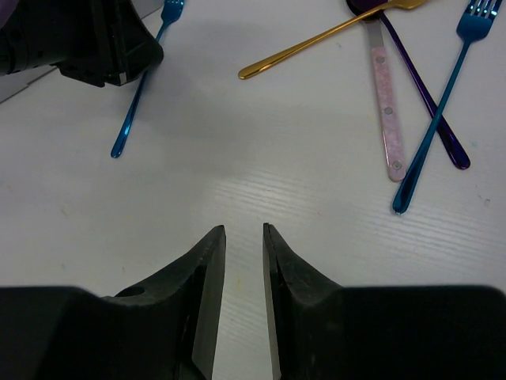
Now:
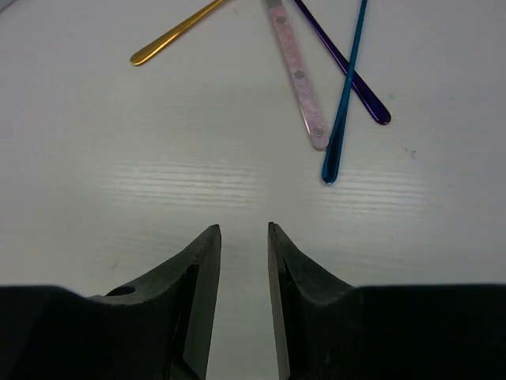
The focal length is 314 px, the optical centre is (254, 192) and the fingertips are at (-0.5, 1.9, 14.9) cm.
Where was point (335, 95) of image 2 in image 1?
[419, 135]
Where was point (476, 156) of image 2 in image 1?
out of view
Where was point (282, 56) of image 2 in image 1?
[375, 92]
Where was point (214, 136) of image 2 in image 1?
[299, 152]
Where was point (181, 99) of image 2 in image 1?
[275, 114]
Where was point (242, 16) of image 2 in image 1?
[344, 50]
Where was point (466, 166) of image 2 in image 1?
out of view
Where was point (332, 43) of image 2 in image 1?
[425, 88]
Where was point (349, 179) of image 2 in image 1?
[419, 213]
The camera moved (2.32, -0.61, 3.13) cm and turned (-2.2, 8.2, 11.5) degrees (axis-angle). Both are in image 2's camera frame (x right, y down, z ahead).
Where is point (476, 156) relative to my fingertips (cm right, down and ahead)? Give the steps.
Match in image 1: out of view, so can't triangulate
Depth ≈ 21.8 cm
Right of the camera ≈ 15.7 cm
Down from the camera ≈ -2.5 cm
Offset = (right, down, depth) - fingertips = (15.7, -2.5, 21.8) - (-0.5, 1.9, 14.9) = (16.2, -4.4, 6.9) cm
Would closing now pinch that exact spot? no
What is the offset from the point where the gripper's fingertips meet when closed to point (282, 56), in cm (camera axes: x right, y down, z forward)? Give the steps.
Match in image 1: (375, 92)
Lens distortion: small
Corrected for the turn = (375, 92) rotated by (2.2, -8.2, -11.5) degrees = (305, 65)
Parallax in x = 305 - 282 = 23 px
Pixels from centre = 305 - 254 = 51 px
Depth = (focal length * move right - pixels from centre * move ahead) / parallax = (314 * 2.32 - 51 * 3.13) / 23 = (728.48 - 159.63) / 23 = 568.85 / 23 = 24.7 cm
Right of the camera = (x - centre x) * depth / focal length = (282 - 254) * 24.7 / 314 = 2.2 cm
Down from the camera = (y - centre y) * depth / focal length = (56 - 192) * 24.7 / 314 = -10.7 cm
Offset = (right, down, depth) - fingertips = (2.2, -10.7, 24.7) - (-0.5, 1.9, 14.9) = (2.7, -12.6, 9.8) cm
Would closing now pinch that exact spot? no
